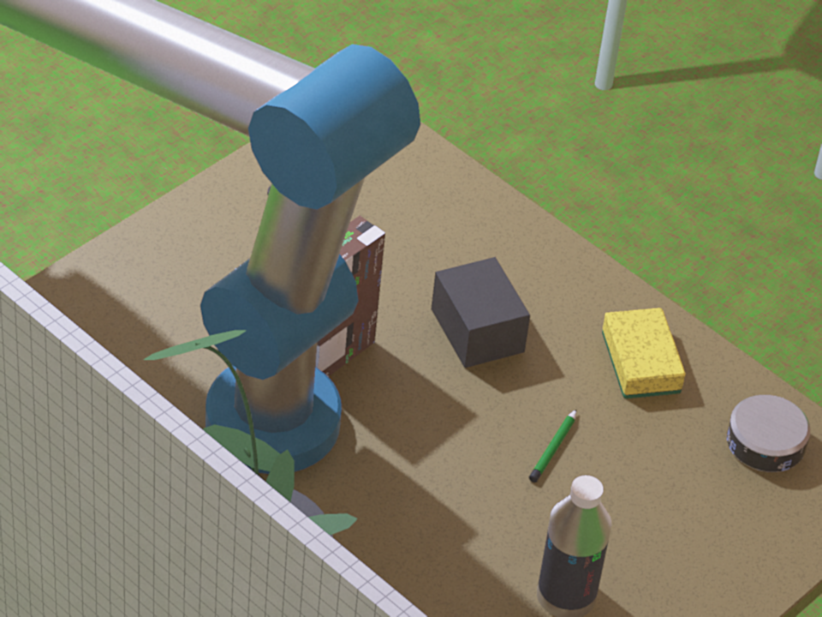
the box at (479, 312) → the pen at (552, 447) length:
0.17 meters.
point (275, 75) → the bottle at (574, 551) length:
0.55 meters.
the can at (768, 433) → point (360, 320) length:
0.45 meters.
point (371, 320) → point (711, 467) length:
0.40 meters.
